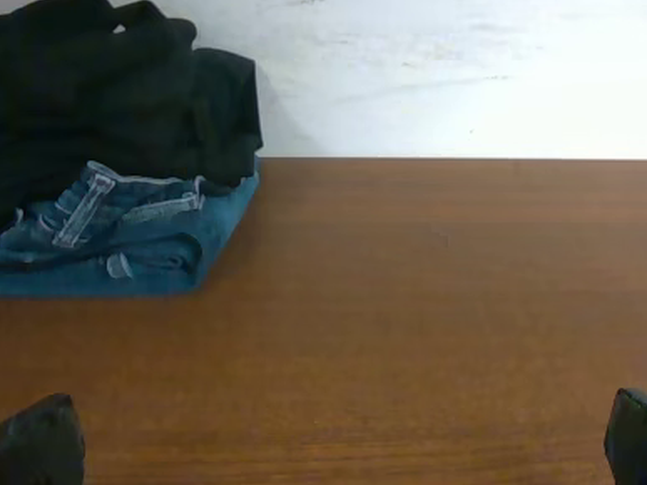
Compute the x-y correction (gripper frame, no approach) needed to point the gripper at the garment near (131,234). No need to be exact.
Left by 0.16 metres, down by 0.10 metres
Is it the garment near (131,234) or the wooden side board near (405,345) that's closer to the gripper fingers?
The wooden side board
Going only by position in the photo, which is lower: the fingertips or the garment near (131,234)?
The fingertips
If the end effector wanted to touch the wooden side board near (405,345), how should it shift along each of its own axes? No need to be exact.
Right by 0.04 metres, down by 0.16 metres, forward by 0.22 metres
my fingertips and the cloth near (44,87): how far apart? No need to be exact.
0.36 metres
